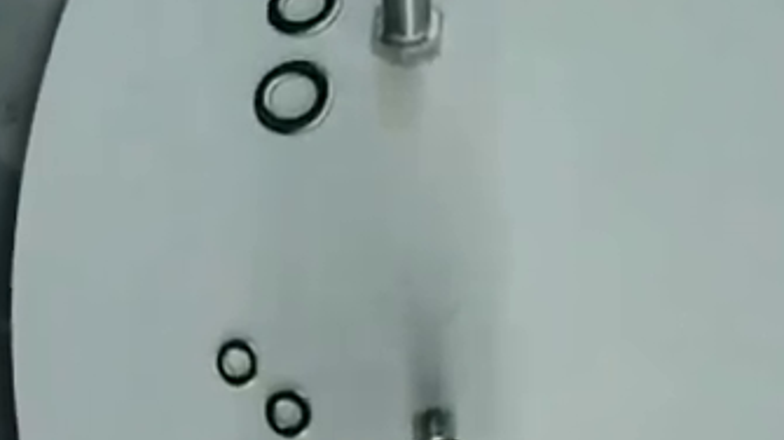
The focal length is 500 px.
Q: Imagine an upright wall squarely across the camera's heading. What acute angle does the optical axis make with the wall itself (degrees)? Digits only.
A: 13
